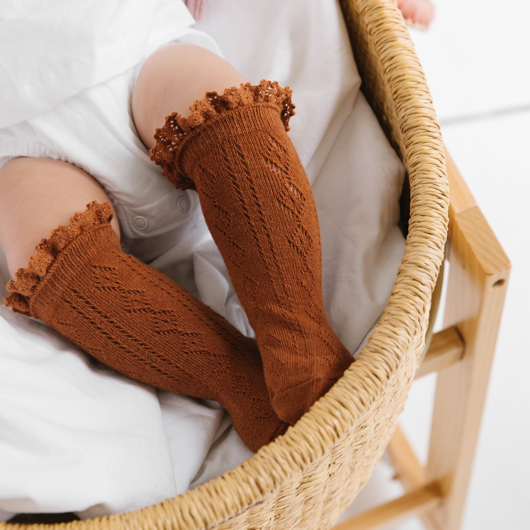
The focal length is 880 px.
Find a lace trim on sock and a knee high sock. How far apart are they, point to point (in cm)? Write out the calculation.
Lace trim on sock: at (212, 113), depth ~ 47.5 cm
Knee high sock: at (259, 232), depth ~ 47.2 cm
Gap in the image plane ~ 6.9 cm
Depth gap = 47.5 - 47.2 = 0.3 cm
Distance = sqrt(gap in the image plane**2 + depth gap**2) = sqrt(6.9**2 + 0.3**2) = 6.9 cm
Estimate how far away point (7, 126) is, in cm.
51.2
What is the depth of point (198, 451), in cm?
48.2
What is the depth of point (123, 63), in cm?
52.3
